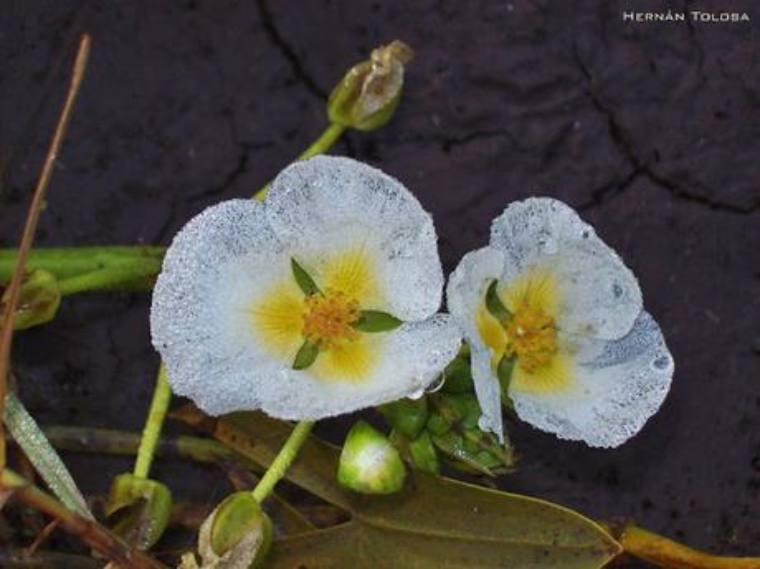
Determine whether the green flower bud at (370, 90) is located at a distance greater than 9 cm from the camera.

Yes

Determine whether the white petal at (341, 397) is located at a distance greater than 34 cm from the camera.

No

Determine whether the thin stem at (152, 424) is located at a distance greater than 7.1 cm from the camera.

Yes

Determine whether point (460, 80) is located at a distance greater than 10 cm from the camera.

Yes

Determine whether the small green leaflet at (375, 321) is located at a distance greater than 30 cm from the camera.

No

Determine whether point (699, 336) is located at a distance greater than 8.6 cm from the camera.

Yes

